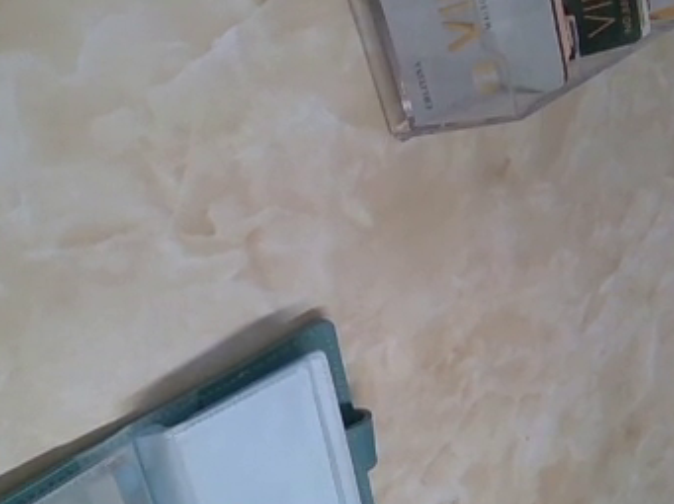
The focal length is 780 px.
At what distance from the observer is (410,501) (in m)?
0.333

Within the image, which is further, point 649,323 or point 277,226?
point 649,323

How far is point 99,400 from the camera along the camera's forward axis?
231 mm

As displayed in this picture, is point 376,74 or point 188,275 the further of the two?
point 376,74

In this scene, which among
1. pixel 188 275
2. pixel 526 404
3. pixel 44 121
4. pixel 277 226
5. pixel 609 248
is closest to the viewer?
pixel 44 121

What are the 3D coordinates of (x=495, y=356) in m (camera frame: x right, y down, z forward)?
(0.074, 0.049, 0.361)

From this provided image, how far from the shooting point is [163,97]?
0.760 ft

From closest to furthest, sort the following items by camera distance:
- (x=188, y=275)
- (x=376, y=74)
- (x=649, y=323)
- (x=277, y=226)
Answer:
(x=188, y=275) < (x=277, y=226) < (x=376, y=74) < (x=649, y=323)

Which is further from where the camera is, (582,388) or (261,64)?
(582,388)

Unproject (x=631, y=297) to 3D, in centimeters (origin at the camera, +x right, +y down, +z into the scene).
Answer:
(16.7, 2.6, 44.0)

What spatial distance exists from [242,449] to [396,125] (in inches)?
5.19

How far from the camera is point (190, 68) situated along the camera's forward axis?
23.6 centimetres

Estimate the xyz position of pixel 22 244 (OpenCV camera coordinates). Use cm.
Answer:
(-8.5, -0.2, 21.0)

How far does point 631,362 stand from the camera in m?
0.451

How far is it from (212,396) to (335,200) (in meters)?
0.082

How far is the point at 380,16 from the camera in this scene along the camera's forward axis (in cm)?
27.6

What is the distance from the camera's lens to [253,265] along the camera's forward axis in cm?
26.2

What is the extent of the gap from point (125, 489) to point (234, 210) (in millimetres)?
92

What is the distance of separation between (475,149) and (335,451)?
14.0 centimetres

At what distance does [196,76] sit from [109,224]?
5.3 cm

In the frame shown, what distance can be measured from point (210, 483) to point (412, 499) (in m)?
0.118

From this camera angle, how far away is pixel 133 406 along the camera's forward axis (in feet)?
0.783

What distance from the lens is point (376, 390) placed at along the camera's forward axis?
0.310m
